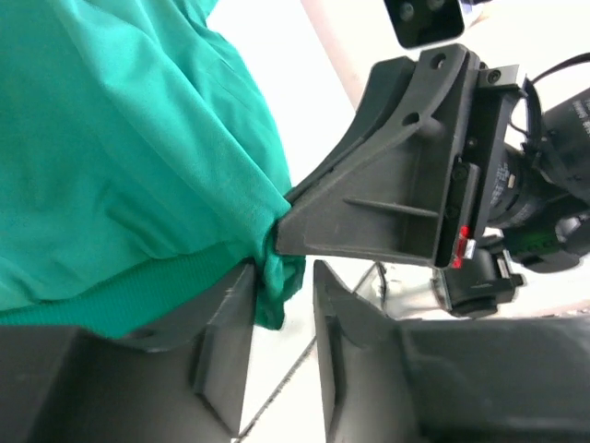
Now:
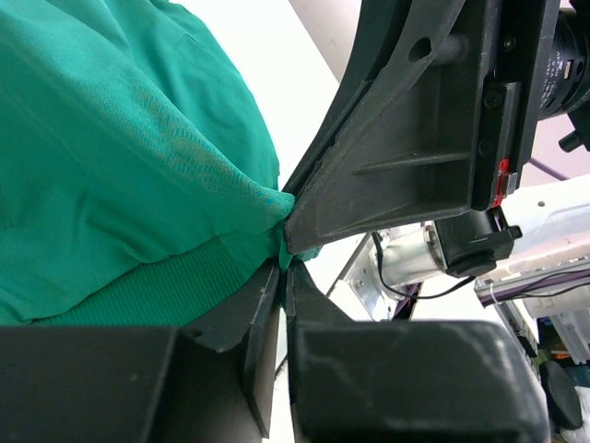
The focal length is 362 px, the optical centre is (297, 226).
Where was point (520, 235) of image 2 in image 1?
[521, 283]
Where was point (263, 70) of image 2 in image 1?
[286, 98]
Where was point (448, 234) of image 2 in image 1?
[452, 277]
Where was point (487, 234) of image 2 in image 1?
[489, 280]
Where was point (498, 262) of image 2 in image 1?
[501, 307]
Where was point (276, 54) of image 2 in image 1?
[299, 84]
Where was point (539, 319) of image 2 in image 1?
hidden
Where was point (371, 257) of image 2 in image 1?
[373, 289]
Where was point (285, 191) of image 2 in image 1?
moved
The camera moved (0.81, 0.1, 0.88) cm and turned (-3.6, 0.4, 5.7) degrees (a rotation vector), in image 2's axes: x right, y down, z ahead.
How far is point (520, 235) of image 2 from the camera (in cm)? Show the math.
Same point in image 1: (521, 283)
Lens distortion: small
With the camera's turn undone = (521, 283) rotated by (3.6, -0.4, -5.7) degrees = (520, 238)
Parallax in y = 238 − 235 = 3 px, too small to triangulate
Depth by eye ≈ 37.0 cm
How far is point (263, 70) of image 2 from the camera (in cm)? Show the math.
Same point in image 1: (286, 98)
Lens distortion: small
With the camera's turn undone = (286, 98) rotated by (3.6, -0.4, -5.7) degrees = (269, 74)
Parallax in x = 269 − 263 = 6 px, too small to triangulate
Depth by eye ≈ 47.8 cm
